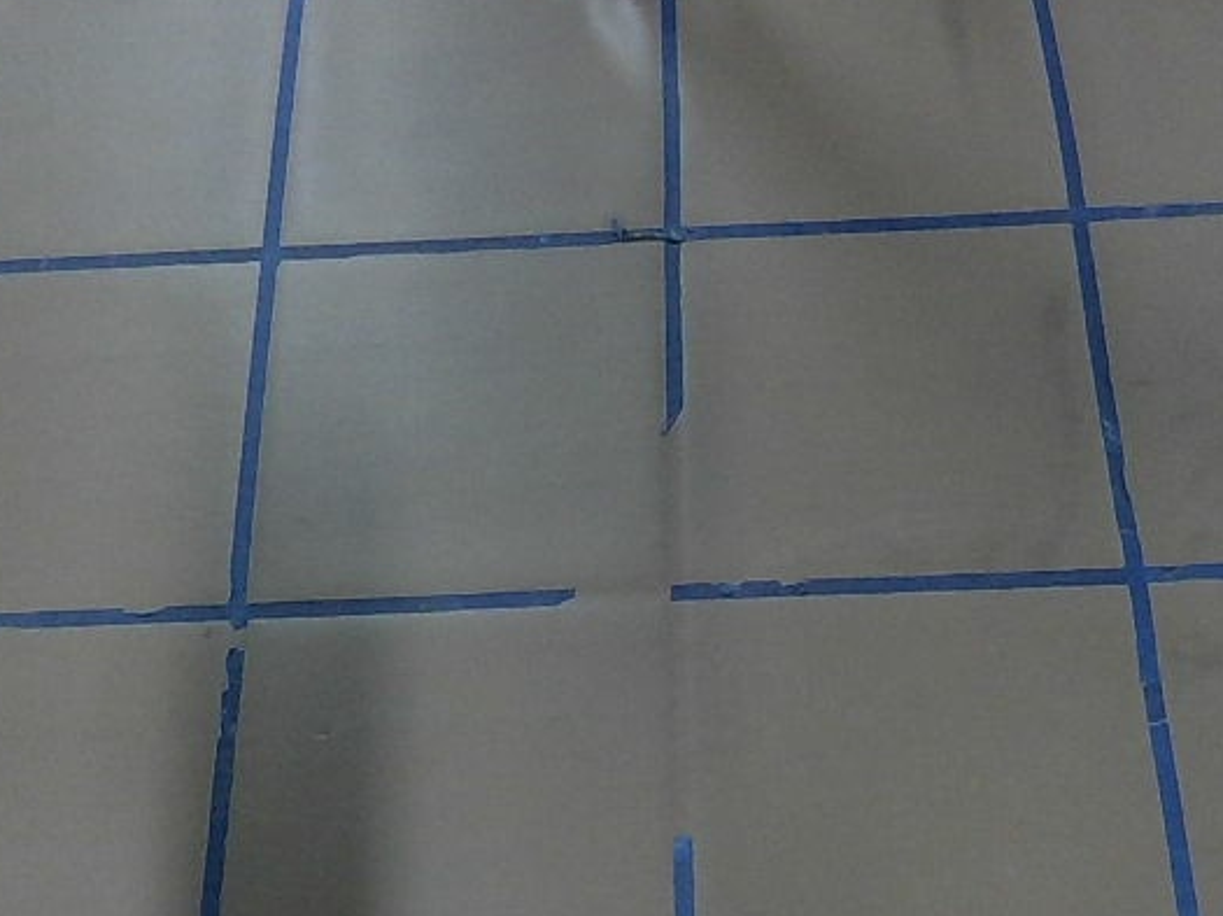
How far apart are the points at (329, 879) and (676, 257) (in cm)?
42.1
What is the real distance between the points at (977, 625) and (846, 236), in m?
0.27
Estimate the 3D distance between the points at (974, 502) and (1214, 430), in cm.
14.1
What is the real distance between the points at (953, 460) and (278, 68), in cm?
50.9
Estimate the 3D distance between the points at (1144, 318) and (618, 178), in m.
0.33
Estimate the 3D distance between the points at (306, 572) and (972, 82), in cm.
51.5
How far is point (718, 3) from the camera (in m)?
1.05
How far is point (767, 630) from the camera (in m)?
0.87
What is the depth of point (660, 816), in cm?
83.1
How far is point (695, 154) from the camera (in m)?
1.00
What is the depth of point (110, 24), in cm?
108.3
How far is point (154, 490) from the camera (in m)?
0.93
